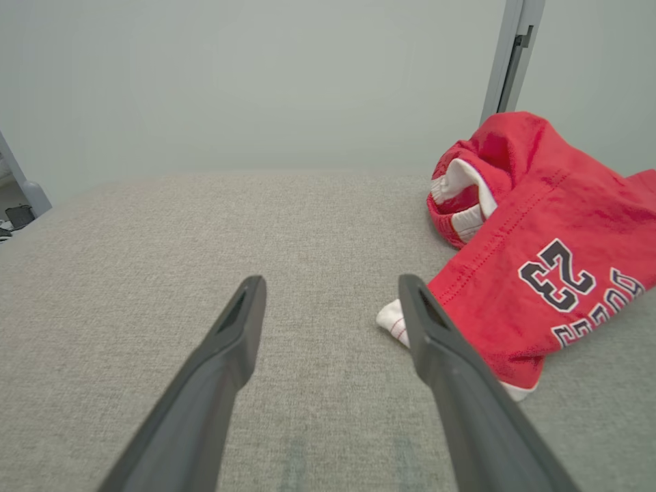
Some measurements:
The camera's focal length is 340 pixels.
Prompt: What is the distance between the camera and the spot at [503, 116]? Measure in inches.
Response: 9.2 in.

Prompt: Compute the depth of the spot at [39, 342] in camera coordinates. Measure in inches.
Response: 8.4 in.

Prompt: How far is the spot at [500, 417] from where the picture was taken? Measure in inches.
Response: 2.4 in.

